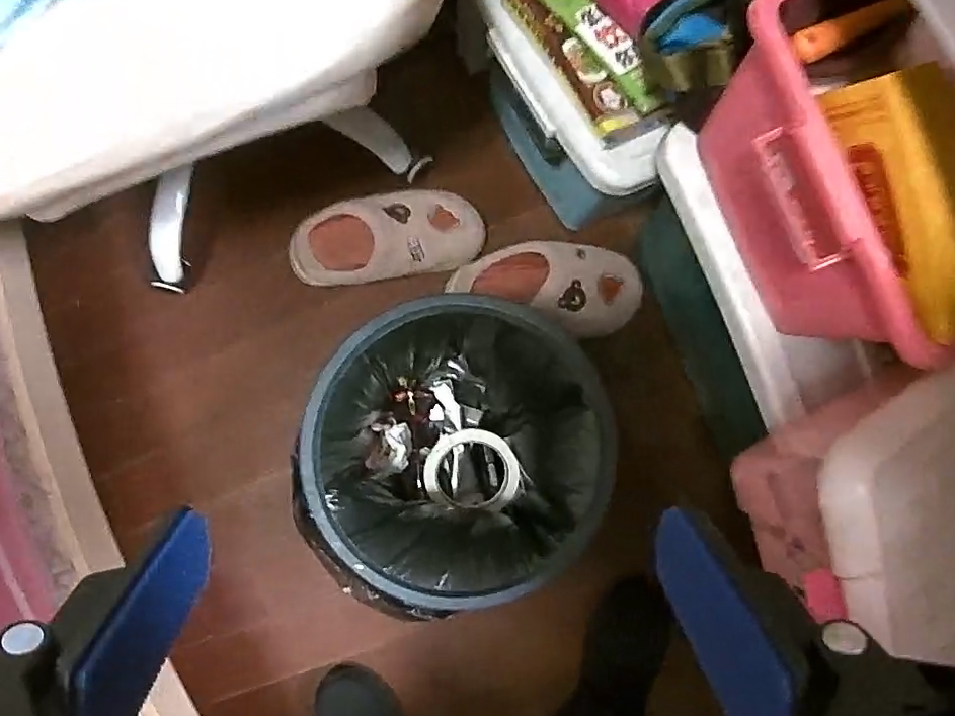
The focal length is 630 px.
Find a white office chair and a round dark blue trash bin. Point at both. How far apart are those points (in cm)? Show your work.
White office chair: pixel (193, 18), depth ≈ 38.3 cm
Round dark blue trash bin: pixel (335, 393), depth ≈ 54.5 cm
Offset across the image ≈ 29.0 cm
Depth offset = 54.5 - 38.3 = 16.2 cm
Distance = √(offset across the image² + depth offset²) = √(29.0² + 16.2²) = 33.2 cm
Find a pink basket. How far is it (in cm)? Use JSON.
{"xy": [821, 190], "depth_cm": 30.7}
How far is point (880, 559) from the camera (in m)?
0.274
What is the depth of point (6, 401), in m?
0.539
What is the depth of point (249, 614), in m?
0.774
